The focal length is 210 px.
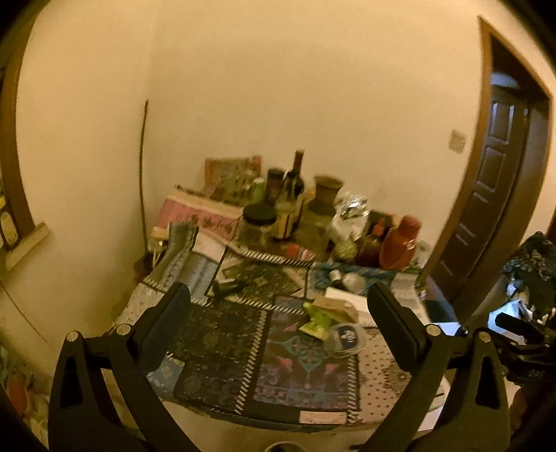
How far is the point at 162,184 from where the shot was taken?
0.936 metres

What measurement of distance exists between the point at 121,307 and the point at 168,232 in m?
0.702

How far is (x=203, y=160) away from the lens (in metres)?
0.858

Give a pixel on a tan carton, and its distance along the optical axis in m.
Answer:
[338,306], 0.441 m

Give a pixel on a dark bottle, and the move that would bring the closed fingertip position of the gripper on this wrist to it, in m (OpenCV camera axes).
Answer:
(295,173), offset (0.057, -0.197, 0.538)

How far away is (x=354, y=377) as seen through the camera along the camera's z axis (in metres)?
0.320

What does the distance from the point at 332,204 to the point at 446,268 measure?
1734 mm

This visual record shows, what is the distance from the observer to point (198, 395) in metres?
0.262

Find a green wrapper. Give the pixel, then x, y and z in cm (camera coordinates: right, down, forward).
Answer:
[317,318], at (8.5, 20.3, 42.4)

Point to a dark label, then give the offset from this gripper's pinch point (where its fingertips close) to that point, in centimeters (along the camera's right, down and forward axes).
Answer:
(345, 339), offset (13.0, 18.8, 22.5)

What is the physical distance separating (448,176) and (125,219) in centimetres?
151.0

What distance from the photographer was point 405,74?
0.552 metres

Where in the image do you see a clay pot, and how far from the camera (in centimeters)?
[325,194], 56.1 centimeters

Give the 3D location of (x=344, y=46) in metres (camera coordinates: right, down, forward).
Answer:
(0.241, -0.648, 0.547)

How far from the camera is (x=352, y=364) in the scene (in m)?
0.348

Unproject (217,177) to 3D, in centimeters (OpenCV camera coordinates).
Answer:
(-25.2, -19.5, 85.1)

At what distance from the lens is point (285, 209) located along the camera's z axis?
64.9 centimetres

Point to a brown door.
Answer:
(487, 194)

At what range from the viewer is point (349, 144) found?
29.21 inches

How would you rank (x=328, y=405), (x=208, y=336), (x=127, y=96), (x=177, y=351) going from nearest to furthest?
(x=328, y=405) → (x=177, y=351) → (x=208, y=336) → (x=127, y=96)

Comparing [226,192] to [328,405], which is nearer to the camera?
[328,405]

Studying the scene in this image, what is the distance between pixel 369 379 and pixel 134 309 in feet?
1.724

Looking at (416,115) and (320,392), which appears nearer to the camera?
(320,392)
